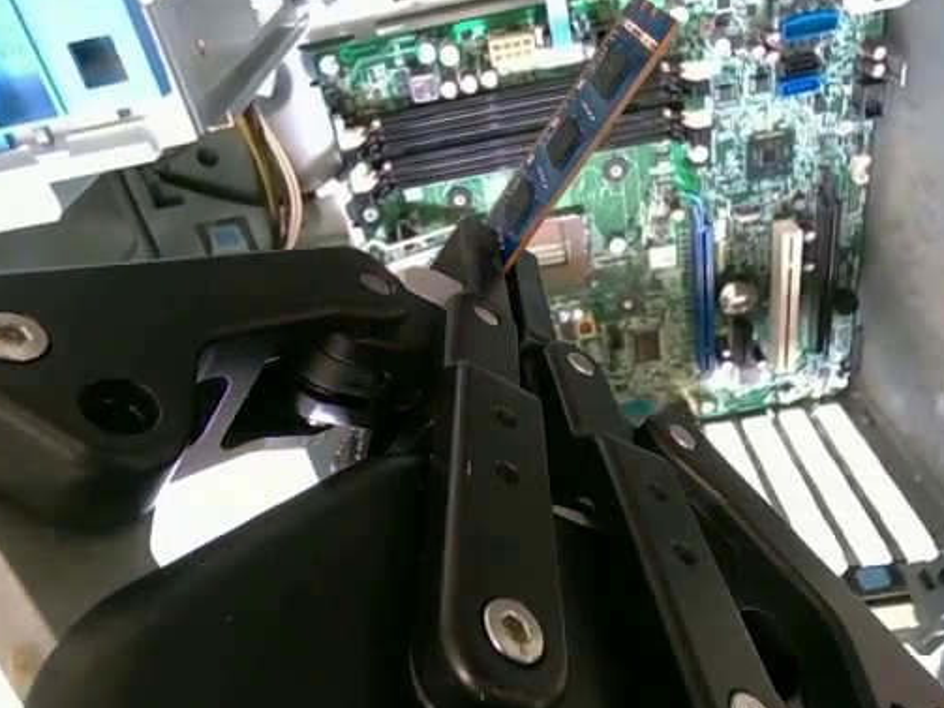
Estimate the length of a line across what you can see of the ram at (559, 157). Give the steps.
Actual size ≈ 5.3 cm
Endpoints: (501, 244), (660, 9)
Apparent size = √((660 − 501)² + (244 − 9)²) = 284 px
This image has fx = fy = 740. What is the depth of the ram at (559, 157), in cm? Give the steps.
Depth = focal length × actual size / apparent size = 740 × 5.3 / 284 = 13.8 cm
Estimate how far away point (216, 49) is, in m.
0.214
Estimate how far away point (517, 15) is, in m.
0.313
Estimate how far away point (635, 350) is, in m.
0.404
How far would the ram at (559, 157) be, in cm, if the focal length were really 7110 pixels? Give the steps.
Depth = focal length × actual size / apparent size = 7110 × 5.3 / 284 = 132.7 cm
